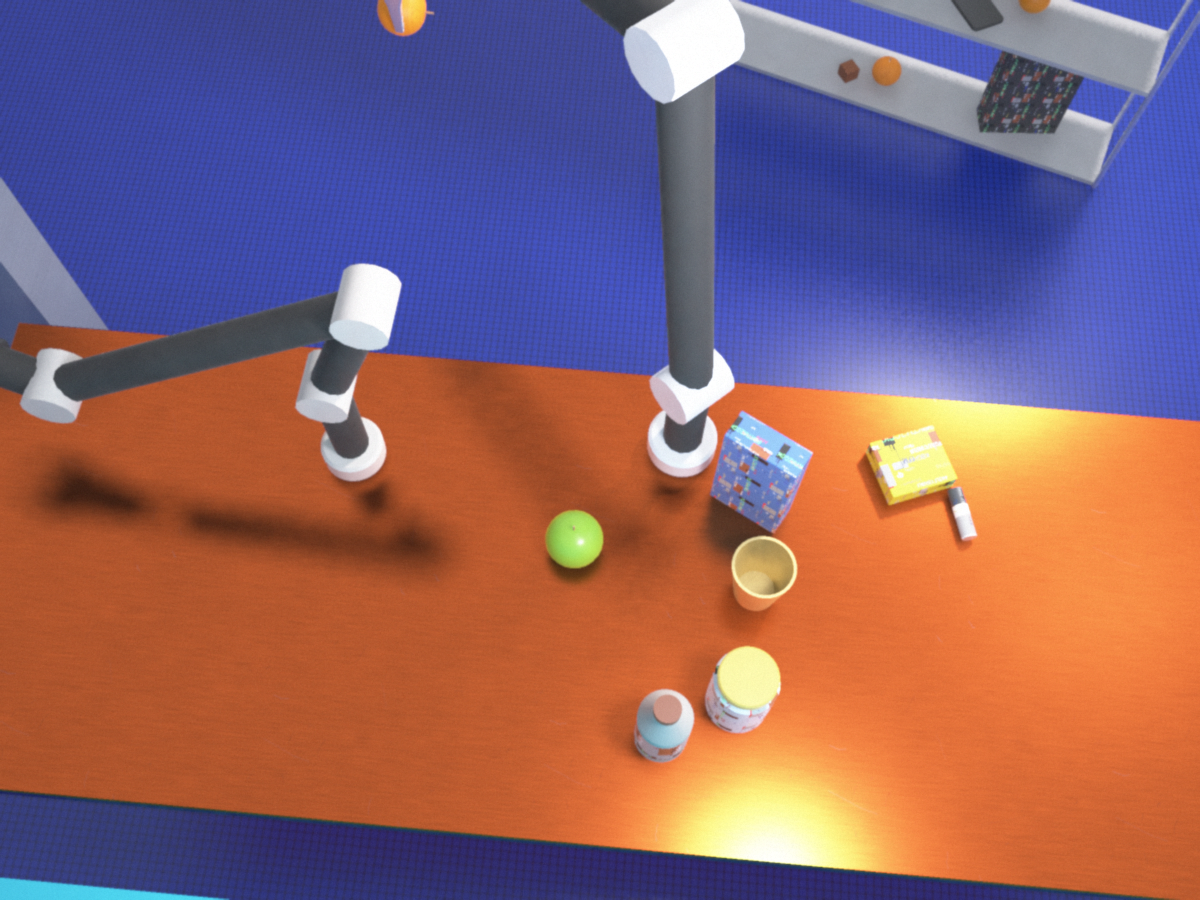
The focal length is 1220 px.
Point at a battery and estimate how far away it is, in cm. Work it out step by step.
Location: (962, 513)
Opposite edges: (954, 487), (969, 539)
Apparent size = sqrt((969 - 954)^2 + (539 - 487)^2) = 54 px
True size: about 6.7 cm
Distance = focal length * true size / apparent size = 1220 * 6.7 / 54 = 151.4 cm
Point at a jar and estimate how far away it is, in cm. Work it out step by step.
Location: (742, 689)
Opposite edges: (713, 675), (772, 704)
Apparent size = sqrt((772 - 713)^2 + (704 - 675)^2) = 66 px
True size: about 6.9 cm
Distance = focal length * true size / apparent size = 1220 * 6.9 / 66 = 127.5 cm
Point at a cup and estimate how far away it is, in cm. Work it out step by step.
Location: (762, 572)
Opposite edges: (764, 537), (764, 608)
Apparent size = 608 - 537 = 71 px
True size: about 8.2 cm
Distance = focal length * true size / apparent size = 1220 * 8.2 / 71 = 140.9 cm
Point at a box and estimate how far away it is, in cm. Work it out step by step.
Location: (759, 471)
Opposite edges: (721, 450), (795, 494)
Apparent size = sqrt((795 - 721)^2 + (494 - 450)^2) = 86 px
True size: about 9.7 cm
Distance = focal length * true size / apparent size = 1220 * 9.7 / 86 = 137.6 cm
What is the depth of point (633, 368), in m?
2.342
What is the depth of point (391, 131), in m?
2.569
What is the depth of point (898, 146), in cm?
256.7
